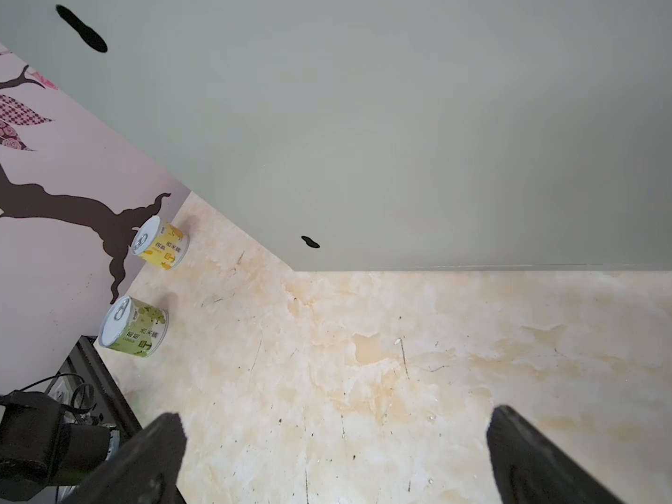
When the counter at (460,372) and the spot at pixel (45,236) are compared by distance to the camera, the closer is the counter at (460,372).
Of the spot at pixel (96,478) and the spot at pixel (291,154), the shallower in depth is the spot at pixel (96,478).
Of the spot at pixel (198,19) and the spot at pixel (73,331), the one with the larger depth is the spot at pixel (73,331).
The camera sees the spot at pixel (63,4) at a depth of 6.0 inches.
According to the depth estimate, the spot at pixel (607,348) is 8.6 inches from the camera.
